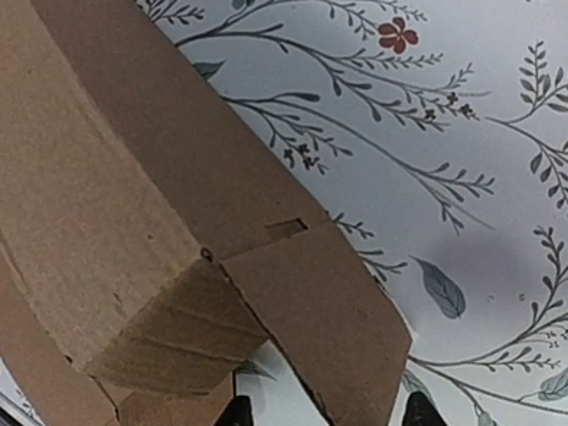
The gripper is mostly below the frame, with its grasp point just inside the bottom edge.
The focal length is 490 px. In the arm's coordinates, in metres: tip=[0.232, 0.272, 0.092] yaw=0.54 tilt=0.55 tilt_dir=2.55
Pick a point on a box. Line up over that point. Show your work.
Box: at (156, 237)
Spot straight below the gripper: (326, 415)
Error right in the image ≈ -0.033 m
Error up in the image ≈ 0.038 m
Image right, in the arm's axes = (cos(yaw), sin(yaw)) = (cos(0.54), sin(0.54)) = (0.858, 0.514)
Image up, in the arm's axes = (-sin(yaw), cos(yaw)) = (-0.514, 0.858)
Move = error right × image right + error up × image up = -0.033 × (0.858, 0.514) + 0.038 × (-0.514, 0.858) = (-0.048, 0.016) m
Goal = tip + move = (0.232, 0.272) + (-0.048, 0.016) = (0.184, 0.288) m
Length of the move = √((-0.048)² + 0.016²) = 0.051 m
Lined up to begin with (within 0.02 m)? 0.051 ≥ 0.02, so no
